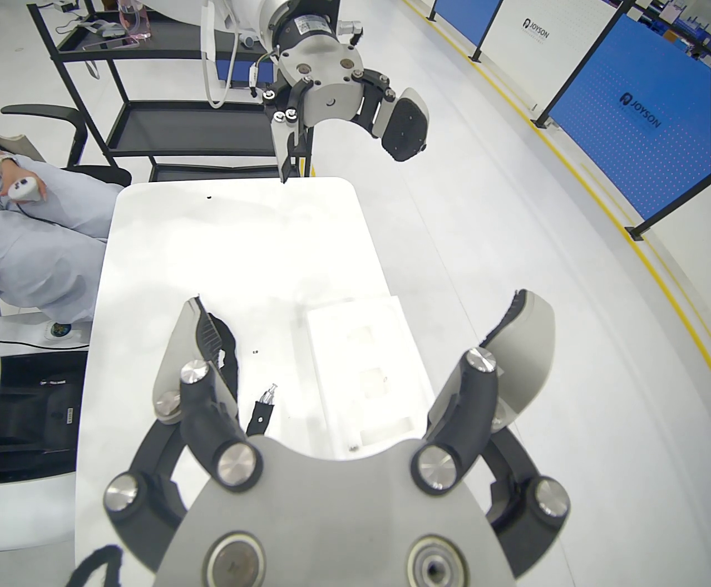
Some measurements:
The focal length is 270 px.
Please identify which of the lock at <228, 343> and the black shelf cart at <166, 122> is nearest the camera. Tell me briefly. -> Pretty sure it's the lock.
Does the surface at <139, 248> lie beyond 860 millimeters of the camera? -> no
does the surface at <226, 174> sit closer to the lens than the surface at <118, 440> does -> no
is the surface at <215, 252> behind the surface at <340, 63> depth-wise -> yes
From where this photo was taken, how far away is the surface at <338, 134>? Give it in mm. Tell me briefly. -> It's about 1808 millimeters away.
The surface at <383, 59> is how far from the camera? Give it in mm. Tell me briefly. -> It's 2433 millimeters away.
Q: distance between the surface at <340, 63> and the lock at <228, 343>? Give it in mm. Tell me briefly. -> The distance is about 467 millimeters.
